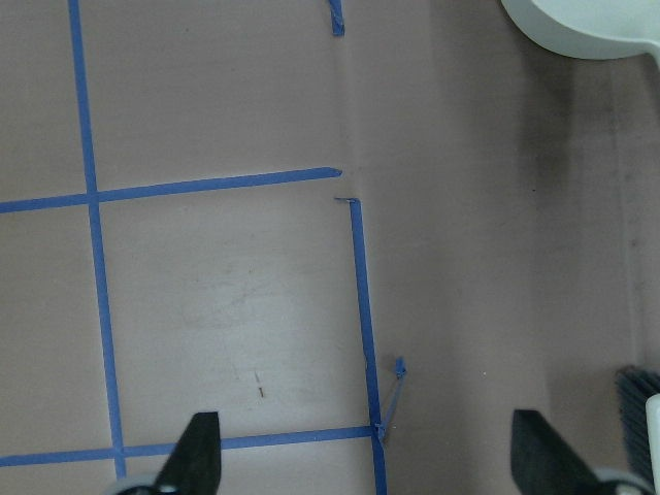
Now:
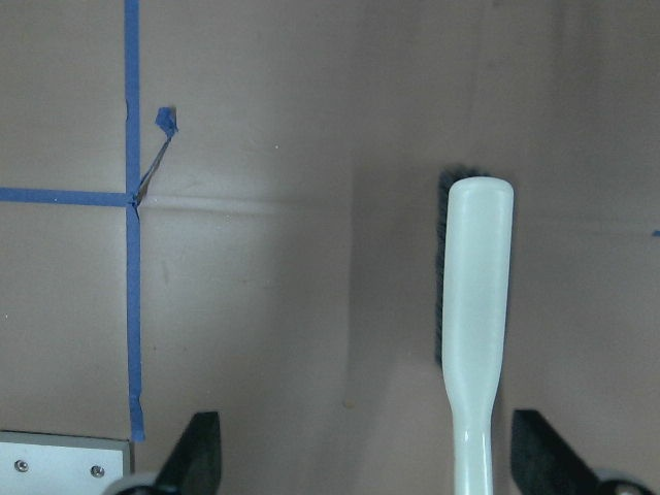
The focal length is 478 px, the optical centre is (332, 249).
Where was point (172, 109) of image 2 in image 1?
[402, 358]
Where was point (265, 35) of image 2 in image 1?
[465, 294]
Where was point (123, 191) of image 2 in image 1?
[367, 424]
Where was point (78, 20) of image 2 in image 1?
[323, 303]
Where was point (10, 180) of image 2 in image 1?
[278, 429]
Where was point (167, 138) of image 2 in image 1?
[400, 381]
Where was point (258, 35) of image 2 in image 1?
[460, 295]
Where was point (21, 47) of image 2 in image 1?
[281, 328]
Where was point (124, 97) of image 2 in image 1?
[363, 354]
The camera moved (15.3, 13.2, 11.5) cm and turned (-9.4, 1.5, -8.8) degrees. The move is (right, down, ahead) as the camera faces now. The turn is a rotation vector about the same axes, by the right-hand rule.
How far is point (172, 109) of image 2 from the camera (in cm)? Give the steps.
In image 1: (402, 358)
Lens distortion: small
With the camera's turn undone = (402, 358) rotated by (9.4, -1.5, 8.8) degrees = (377, 286)
Shift in x = 377 - 172 = 205 px
Pixels from centre = 377 - 332 = 45 px
Depth = (focal length * move right - pixels from centre * move ahead) / shift = (478 * 15.3 - 45 * 11.5) / 205 = (7313.4 - 517.5) / 205 = 6795.9 / 205 = 33.2 cm
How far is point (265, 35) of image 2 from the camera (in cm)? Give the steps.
In image 1: (465, 294)
Lens distortion: small
With the camera's turn undone = (465, 294) rotated by (9.4, -1.5, 8.8) degrees = (449, 234)
Shift in y = 234 - 35 = 199 px
Pixels from centre = 234 - 249 = -15 px
Depth = (focal length * move down - pixels from centre * move ahead) / shift = (478 * 13.2 - (-15) * 11.5) / 199 = (6309.6 - (-172.5)) / 199 = 6482.1 / 199 = 32.6 cm
